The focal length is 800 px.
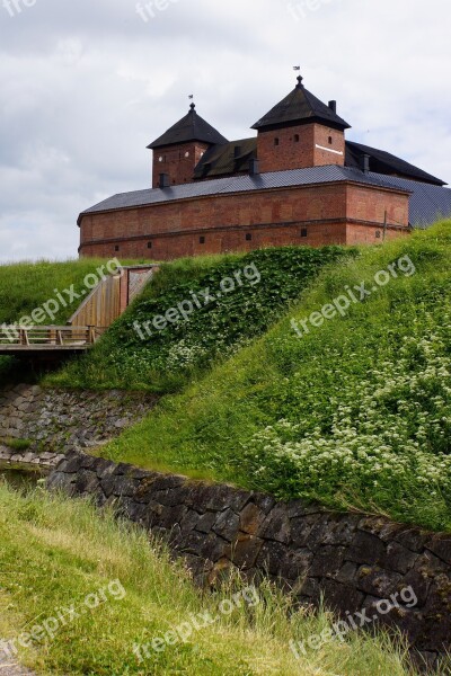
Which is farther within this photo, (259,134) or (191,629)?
(259,134)

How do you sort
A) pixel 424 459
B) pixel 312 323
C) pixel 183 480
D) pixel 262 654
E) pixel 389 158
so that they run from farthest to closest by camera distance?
pixel 389 158 > pixel 312 323 > pixel 183 480 > pixel 424 459 > pixel 262 654

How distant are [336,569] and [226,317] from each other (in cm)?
1458

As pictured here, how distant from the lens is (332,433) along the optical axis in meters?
12.2

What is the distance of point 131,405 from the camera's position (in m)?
22.0

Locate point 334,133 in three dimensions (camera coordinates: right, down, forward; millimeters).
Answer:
(6711, -12622, 49625)

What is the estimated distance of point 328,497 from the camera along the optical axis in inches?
404

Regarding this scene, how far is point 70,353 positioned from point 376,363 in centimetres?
1404

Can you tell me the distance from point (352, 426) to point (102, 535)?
4059 millimetres

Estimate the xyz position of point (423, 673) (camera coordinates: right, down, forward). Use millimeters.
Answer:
(1913, 3242, 7777)

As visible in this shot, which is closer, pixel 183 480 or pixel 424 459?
pixel 424 459

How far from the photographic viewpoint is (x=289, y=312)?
21.0 meters

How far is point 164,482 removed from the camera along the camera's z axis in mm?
13172

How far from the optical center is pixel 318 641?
757 centimetres

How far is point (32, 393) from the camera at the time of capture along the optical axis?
997 inches

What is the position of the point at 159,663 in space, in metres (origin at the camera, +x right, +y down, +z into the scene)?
(-0.50, 2.47, 6.12)

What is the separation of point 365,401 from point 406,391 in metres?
0.64

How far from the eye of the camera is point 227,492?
11.7m

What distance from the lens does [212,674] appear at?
6.02m

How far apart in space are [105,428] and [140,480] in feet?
27.2

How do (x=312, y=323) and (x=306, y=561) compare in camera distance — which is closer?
(x=306, y=561)

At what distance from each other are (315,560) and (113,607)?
3.29 meters

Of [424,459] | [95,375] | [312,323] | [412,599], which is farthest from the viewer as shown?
[95,375]
